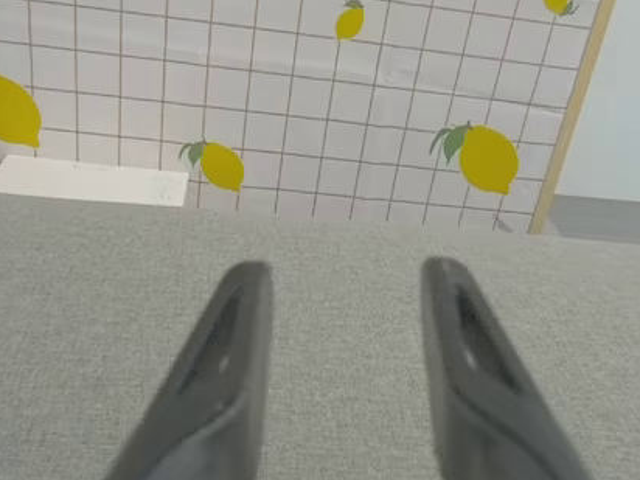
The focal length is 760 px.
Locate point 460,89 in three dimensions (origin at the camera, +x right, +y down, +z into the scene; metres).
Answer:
(0.166, -0.182, 0.907)

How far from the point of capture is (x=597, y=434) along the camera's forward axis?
29.7 centimetres

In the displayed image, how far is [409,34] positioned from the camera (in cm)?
86.9

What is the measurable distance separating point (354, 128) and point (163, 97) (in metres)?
0.230

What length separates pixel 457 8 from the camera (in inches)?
33.78

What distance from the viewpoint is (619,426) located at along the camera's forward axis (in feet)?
0.995

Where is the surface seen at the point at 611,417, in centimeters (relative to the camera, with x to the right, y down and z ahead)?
(11.7, 7.1, 30.8)

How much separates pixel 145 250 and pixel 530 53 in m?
0.653

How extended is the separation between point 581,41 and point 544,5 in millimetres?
66

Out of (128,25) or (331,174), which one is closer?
(128,25)

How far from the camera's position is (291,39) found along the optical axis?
33.86 inches

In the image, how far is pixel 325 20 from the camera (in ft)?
2.801

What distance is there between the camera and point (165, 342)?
0.311m

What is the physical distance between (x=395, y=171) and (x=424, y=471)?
0.710 metres

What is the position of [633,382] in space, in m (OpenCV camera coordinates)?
(0.134, 0.061, 0.329)

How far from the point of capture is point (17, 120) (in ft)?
2.902

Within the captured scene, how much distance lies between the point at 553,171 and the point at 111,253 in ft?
2.380

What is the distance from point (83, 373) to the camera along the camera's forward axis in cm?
28.8

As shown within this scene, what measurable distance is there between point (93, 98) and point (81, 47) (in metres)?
0.061
